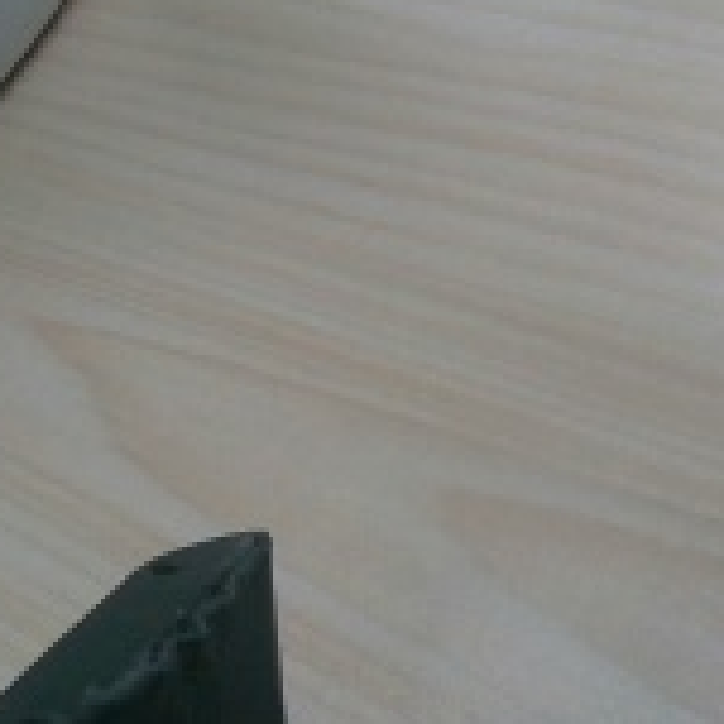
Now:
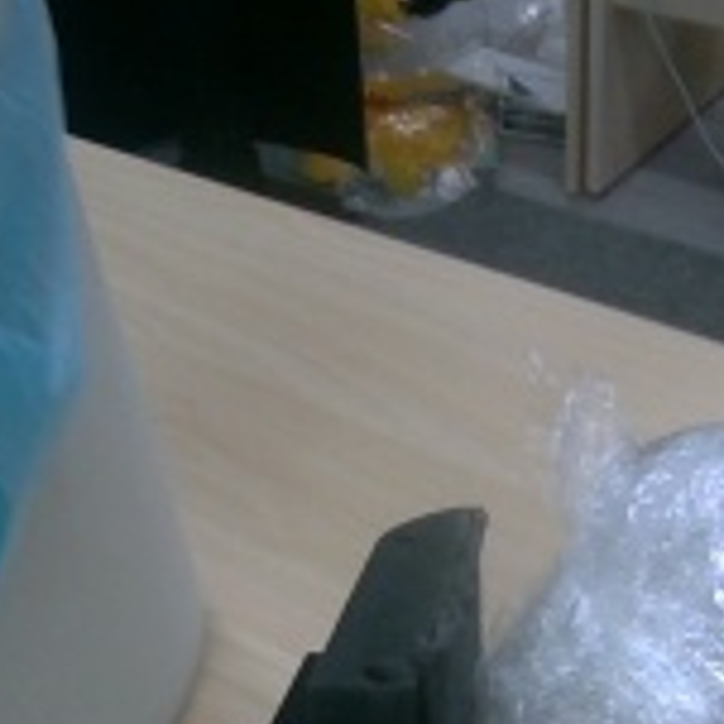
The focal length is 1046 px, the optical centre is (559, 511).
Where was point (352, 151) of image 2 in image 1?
out of view
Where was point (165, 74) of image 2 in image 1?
out of view
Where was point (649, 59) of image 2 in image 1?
out of view
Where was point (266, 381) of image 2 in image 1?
out of view
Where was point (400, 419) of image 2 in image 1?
out of view
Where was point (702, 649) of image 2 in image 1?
moved
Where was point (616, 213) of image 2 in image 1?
out of view
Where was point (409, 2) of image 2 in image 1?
out of view
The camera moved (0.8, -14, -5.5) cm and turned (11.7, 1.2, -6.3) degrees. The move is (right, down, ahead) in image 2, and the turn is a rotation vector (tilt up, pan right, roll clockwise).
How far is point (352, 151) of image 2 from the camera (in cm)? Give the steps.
In image 1: out of view, so can't triangulate
Estimated depth ≈ 157.0 cm
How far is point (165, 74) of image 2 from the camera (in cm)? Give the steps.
In image 1: out of view, so can't triangulate
Estimated depth ≈ 141.5 cm
